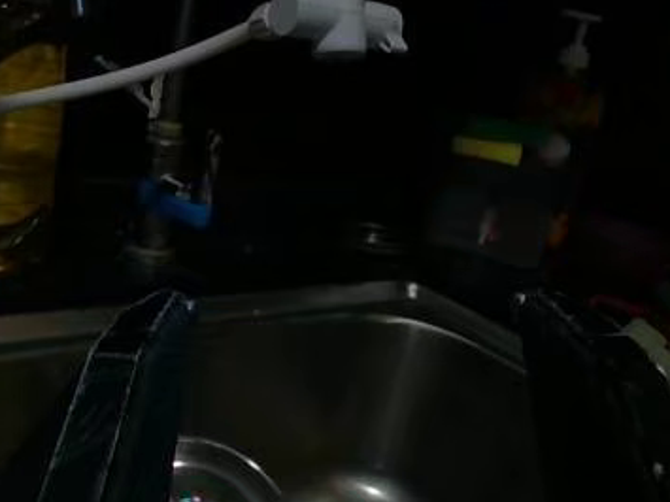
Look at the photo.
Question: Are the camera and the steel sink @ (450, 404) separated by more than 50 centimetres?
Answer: yep

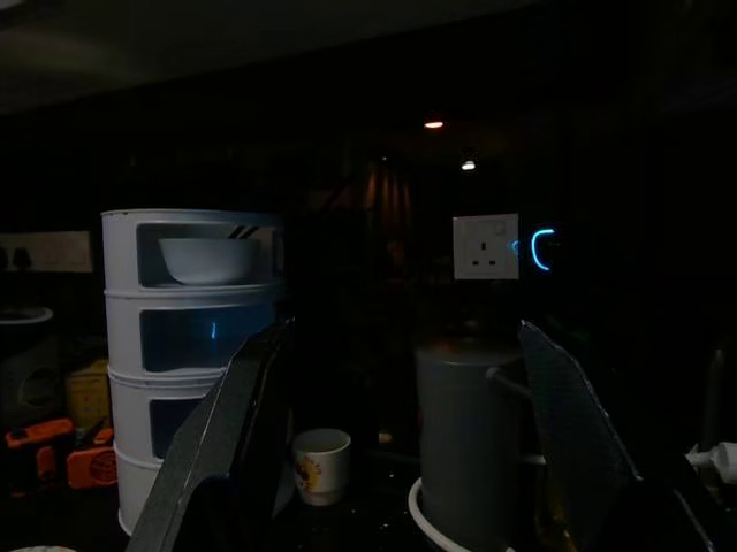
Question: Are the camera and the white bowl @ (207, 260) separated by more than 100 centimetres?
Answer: nope

